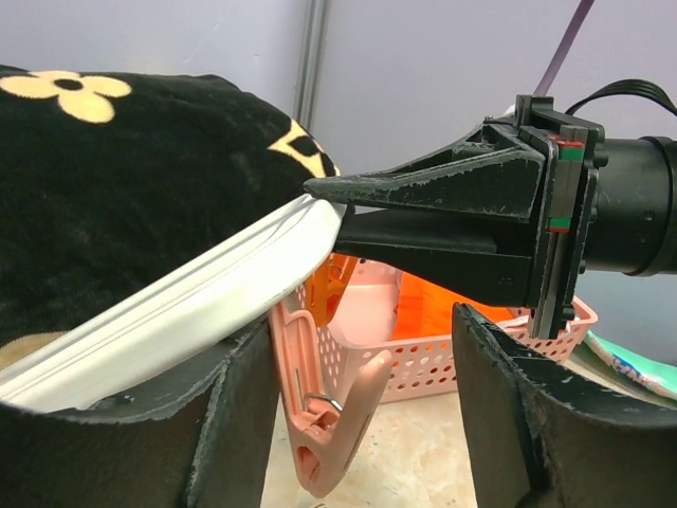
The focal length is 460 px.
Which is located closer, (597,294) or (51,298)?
(51,298)

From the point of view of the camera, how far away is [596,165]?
0.149 m

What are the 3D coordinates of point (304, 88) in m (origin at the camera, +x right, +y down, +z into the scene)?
(-0.063, -0.307, 0.852)

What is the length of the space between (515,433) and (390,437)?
1.117ft

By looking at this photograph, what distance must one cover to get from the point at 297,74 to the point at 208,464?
84.9 centimetres

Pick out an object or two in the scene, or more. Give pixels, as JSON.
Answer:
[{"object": "pink clip", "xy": [328, 413]}]

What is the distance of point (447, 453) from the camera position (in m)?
0.389

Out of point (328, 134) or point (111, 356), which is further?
point (328, 134)

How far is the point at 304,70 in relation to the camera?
83.9cm

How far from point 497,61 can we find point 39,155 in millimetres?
567

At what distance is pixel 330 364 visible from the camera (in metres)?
0.416

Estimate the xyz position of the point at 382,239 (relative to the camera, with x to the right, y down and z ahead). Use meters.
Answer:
(0.015, -0.005, 0.156)

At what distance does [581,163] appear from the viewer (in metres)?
0.141

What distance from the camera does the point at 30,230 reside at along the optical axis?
1.041 feet

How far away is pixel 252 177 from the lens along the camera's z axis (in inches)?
18.98

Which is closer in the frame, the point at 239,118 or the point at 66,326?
the point at 66,326

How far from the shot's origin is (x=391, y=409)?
0.423 m

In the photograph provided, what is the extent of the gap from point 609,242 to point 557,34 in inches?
20.76
